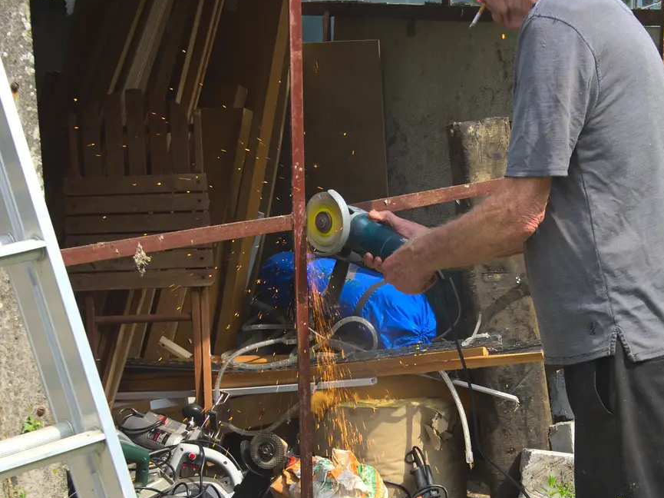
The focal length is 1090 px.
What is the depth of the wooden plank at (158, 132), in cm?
517.6
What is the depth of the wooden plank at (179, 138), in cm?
517.2
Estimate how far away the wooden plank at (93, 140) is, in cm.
512.5
